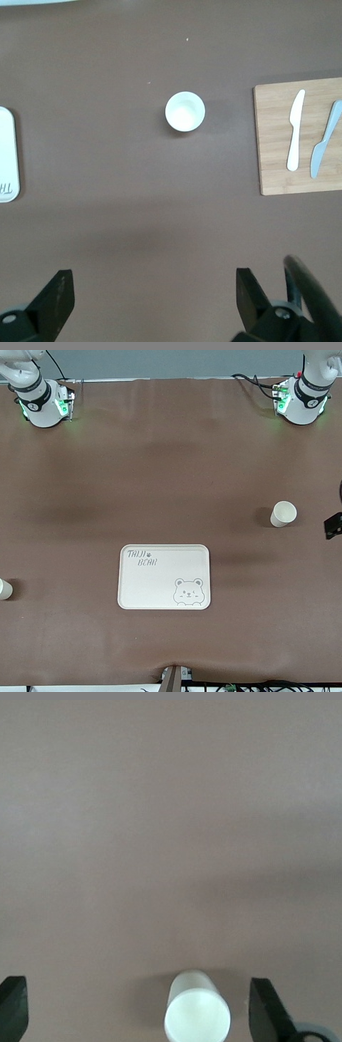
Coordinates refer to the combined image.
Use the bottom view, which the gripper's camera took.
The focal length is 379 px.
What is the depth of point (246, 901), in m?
0.511
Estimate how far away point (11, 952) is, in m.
0.516
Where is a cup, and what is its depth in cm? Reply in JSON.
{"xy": [198, 1016], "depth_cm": 43.3}
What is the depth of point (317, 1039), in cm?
10.2
